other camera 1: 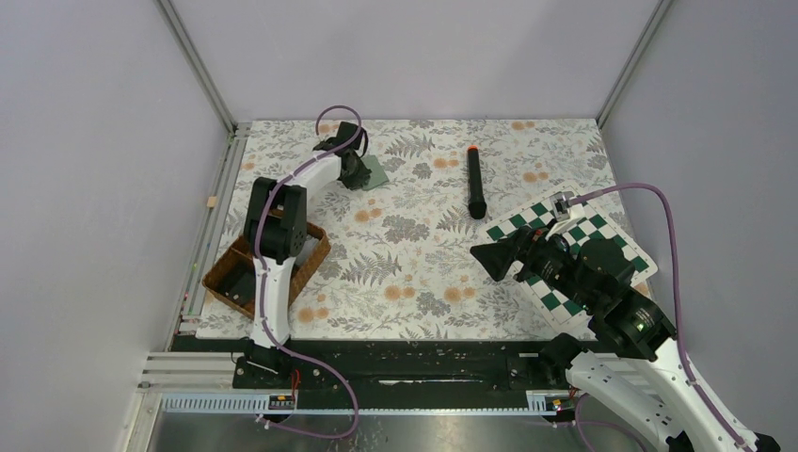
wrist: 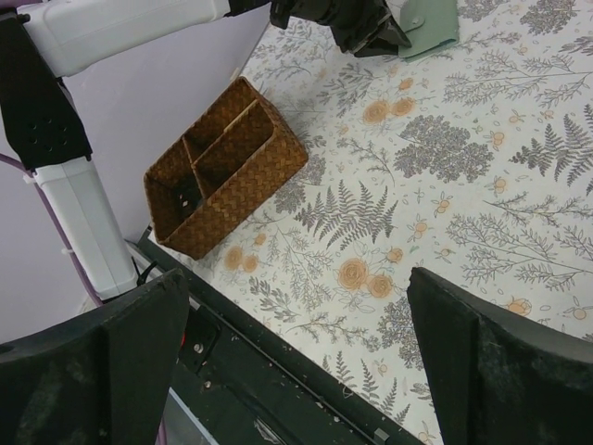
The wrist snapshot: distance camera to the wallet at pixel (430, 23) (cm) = 56.1
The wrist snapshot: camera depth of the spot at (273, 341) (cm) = 52.0
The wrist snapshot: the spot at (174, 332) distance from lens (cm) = 13.2
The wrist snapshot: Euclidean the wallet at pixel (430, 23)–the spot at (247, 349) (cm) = 51.7
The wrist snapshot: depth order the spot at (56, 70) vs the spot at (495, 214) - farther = spot at (495, 214)
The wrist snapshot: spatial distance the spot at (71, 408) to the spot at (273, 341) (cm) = 46.1
